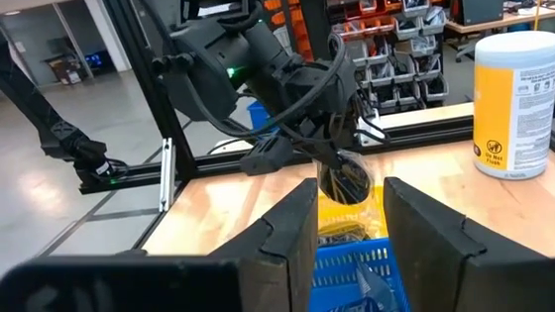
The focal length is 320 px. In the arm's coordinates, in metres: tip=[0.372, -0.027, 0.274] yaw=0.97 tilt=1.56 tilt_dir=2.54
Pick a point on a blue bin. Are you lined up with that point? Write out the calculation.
Blue bin: pixel (335, 291)
Going straight down, the gripper lands: below the picture
Offset right in the picture ≈ -0.038 m
Offset up in the picture ≈ 0.196 m
Picture right, in the arm's axes = (cos(yaw), sin(yaw)) = (cos(0.97), sin(0.97)) = (0.565, 0.825)
Picture up, in the arm's axes = (-sin(yaw), cos(yaw)) = (-0.825, 0.565)
Move = offset right * picture right + offset up * picture up = -0.038 * (0.565, 0.825) + 0.196 * (-0.825, 0.565) = (-0.183, 0.079) m
Goal = tip + move = (0.372, -0.027) + (-0.183, 0.079) = (0.189, 0.052) m
Length of the move = sqrt((-0.183)^2 + 0.079^2) = 0.199 m
Lined up (within 0.02 m)? 0.199 >= 0.02, so no
